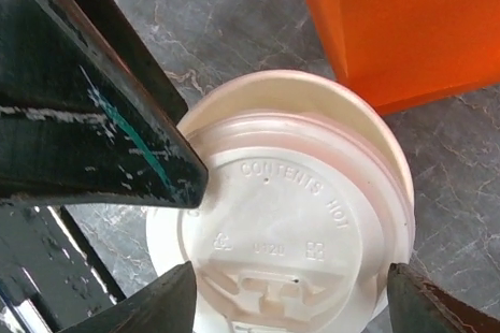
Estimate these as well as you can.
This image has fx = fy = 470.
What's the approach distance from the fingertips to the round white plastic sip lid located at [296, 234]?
~0.6 cm

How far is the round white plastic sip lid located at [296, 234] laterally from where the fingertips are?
right by 0.2 cm

